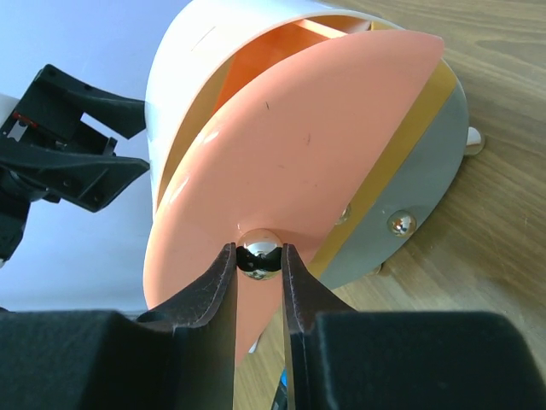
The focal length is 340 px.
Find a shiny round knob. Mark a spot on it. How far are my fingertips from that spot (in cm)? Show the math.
Where the fingertips would meet: at (261, 251), depth ~ 14.9 cm
Shiny round knob: at (403, 224), depth ~ 29.2 cm
Ahead = object depth - fingertip depth = 29.2 - 14.9 = 14.3 cm
Right of the fingertips ~ 11.8 cm
Down from the fingertips ~ -0.4 cm
Distance = sqrt(ahead**2 + right**2 + down**2) = sqrt(14.3**2 + 11.8**2 + (-0.4)**2) = 18.5 cm
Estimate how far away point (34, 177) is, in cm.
29.0
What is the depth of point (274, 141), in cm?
14.8
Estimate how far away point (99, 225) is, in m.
0.796
